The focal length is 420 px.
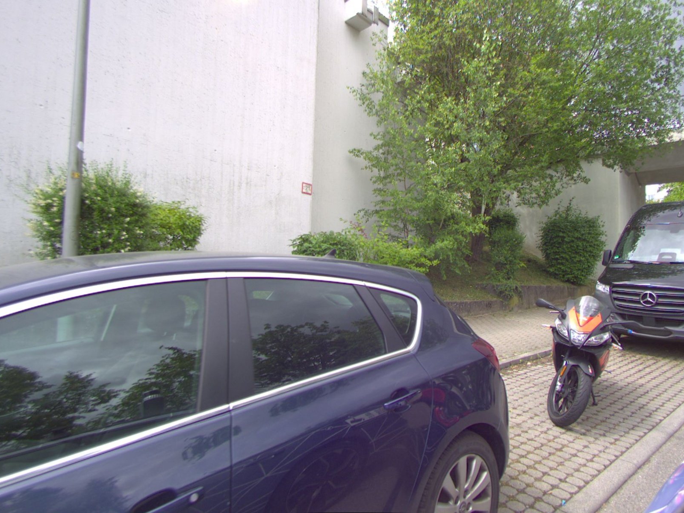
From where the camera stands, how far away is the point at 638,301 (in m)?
6.36

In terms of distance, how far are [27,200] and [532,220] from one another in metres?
17.7

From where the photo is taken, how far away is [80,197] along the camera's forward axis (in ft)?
14.6

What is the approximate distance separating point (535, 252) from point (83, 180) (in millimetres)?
17007

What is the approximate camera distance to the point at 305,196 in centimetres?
843

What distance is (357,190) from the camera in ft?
37.2

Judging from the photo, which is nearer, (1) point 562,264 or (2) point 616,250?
(2) point 616,250

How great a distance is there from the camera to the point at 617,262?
7335 mm

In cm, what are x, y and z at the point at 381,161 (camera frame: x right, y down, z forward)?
(94, -217, 1002)

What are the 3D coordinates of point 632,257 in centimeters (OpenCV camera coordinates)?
(497, 2, 711)

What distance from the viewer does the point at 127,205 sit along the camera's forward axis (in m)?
4.68

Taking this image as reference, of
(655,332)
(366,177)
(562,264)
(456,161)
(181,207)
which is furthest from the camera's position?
(562,264)

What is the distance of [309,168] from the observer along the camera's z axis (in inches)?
403

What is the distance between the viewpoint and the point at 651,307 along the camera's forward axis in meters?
6.37

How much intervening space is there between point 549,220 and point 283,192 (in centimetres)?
1094

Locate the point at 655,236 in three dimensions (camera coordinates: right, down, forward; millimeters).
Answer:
(6147, -378, 8112)

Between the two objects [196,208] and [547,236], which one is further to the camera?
[547,236]

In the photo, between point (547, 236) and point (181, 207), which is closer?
point (181, 207)

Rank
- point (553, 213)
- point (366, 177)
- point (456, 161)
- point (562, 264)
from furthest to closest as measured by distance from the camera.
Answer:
point (553, 213) → point (562, 264) → point (366, 177) → point (456, 161)

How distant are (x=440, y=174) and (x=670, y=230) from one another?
15.4ft

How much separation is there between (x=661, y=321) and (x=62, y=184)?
792 cm

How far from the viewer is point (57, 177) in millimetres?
4652

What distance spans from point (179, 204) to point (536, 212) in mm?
15961
